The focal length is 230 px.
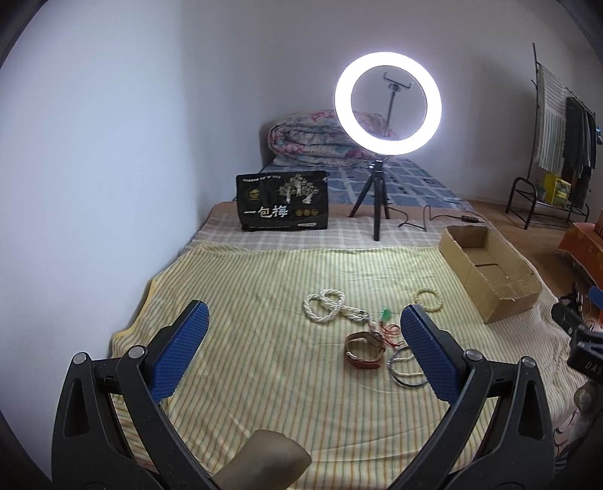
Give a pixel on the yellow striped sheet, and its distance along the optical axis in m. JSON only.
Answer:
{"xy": [264, 302], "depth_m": 0.389}

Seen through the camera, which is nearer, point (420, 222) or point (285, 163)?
point (420, 222)

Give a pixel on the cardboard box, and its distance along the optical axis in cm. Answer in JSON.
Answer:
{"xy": [490, 271], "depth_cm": 41.5}

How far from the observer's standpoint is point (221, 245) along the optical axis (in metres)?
0.528

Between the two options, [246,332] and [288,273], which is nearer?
[246,332]

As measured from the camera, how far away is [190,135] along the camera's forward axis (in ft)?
1.734

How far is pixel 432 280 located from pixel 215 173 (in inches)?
27.58

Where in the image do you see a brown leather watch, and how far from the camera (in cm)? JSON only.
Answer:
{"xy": [365, 349], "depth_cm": 30.5}

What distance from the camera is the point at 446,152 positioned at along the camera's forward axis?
1.586 metres

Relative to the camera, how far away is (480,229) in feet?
1.587

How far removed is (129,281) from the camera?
340 millimetres

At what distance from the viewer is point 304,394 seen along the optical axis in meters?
0.248

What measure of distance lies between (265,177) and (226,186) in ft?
0.994

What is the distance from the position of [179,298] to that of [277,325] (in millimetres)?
197

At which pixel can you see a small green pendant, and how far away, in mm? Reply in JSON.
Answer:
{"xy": [385, 313], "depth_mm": 358}

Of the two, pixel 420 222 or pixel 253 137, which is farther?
pixel 253 137

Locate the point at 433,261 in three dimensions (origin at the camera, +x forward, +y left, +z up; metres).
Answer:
(0.474, -0.302, -0.055)

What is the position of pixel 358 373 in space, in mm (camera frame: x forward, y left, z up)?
(272, -77, -185)

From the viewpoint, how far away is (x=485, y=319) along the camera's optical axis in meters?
0.305

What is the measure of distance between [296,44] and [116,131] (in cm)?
160.8

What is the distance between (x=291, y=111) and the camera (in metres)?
1.547

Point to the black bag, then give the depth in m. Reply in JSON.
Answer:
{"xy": [283, 202], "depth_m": 0.590}

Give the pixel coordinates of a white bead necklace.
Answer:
(326, 309)
